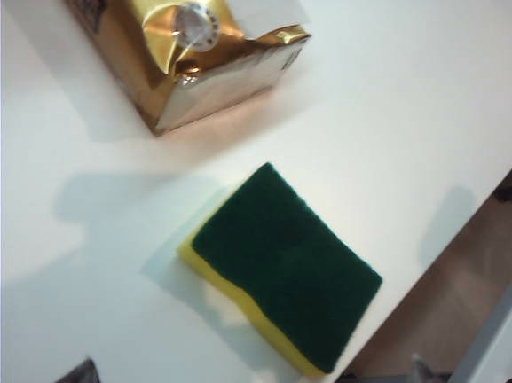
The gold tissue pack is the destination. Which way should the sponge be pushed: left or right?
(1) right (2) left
2
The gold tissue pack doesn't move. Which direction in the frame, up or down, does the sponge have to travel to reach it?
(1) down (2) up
2
